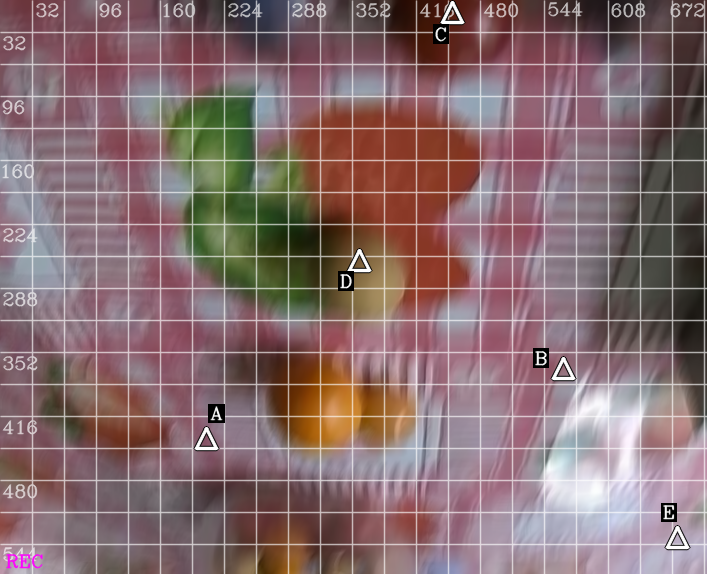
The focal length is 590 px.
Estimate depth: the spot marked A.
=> I'd estimate 27.0cm.
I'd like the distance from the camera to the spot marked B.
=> 20.5cm or so.
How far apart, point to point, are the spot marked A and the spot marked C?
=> Roughly 23.0cm in a straight line.
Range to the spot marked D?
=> About 15.4cm.
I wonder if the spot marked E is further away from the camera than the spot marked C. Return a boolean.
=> True
